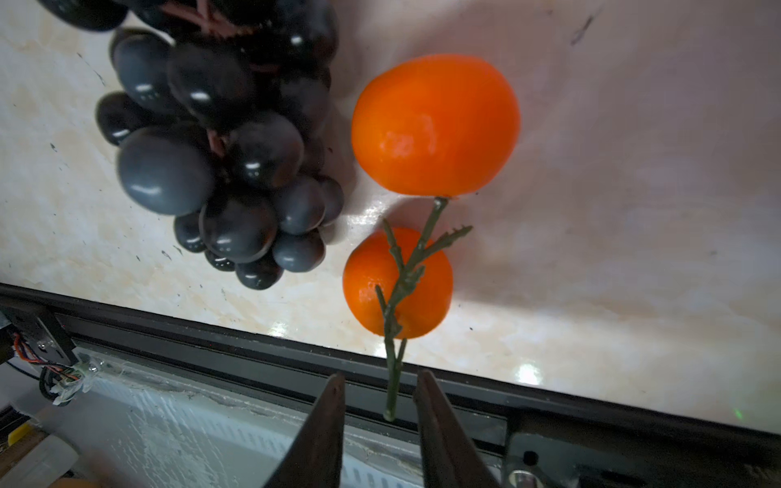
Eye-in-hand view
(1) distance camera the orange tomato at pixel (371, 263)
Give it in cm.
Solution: Approx. 9.5cm
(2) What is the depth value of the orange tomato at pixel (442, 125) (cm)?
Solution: Approx. 6.1cm
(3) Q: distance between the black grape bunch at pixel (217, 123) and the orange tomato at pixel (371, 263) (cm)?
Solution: Approx. 5.8cm
